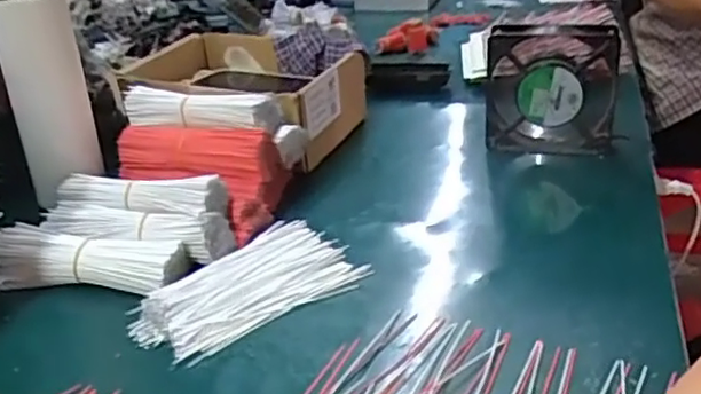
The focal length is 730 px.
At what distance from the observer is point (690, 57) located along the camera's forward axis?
1183 mm

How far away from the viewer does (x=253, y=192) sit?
24.10 inches

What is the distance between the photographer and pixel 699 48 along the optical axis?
1175mm

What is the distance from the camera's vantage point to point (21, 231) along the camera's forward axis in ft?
1.874

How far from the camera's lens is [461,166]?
0.714 m

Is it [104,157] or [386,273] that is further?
[104,157]

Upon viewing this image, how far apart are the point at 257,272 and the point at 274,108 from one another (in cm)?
18.3

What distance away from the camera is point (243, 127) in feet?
2.069

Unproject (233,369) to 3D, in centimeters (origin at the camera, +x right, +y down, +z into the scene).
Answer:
(-7.4, 10.9, 46.1)

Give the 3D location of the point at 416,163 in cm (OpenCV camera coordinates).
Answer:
(6.5, -3.3, 72.4)

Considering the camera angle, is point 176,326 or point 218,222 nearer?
point 176,326

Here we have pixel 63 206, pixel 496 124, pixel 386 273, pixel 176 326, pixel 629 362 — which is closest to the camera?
pixel 629 362

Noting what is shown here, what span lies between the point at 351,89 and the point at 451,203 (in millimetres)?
206

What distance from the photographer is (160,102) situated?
2.216 ft

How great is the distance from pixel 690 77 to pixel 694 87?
2.0 centimetres

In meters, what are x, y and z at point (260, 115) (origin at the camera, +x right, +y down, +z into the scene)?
(-0.079, -0.072, 0.639)

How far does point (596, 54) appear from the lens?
2.145ft

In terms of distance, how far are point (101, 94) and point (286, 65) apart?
21.0cm

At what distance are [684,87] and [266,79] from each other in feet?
2.358

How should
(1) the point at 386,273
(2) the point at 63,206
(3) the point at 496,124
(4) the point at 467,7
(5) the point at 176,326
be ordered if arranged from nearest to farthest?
(5) the point at 176,326 < (1) the point at 386,273 < (2) the point at 63,206 < (3) the point at 496,124 < (4) the point at 467,7

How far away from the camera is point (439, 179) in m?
0.690

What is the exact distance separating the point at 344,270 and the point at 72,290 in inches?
8.37

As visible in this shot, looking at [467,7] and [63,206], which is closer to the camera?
[63,206]
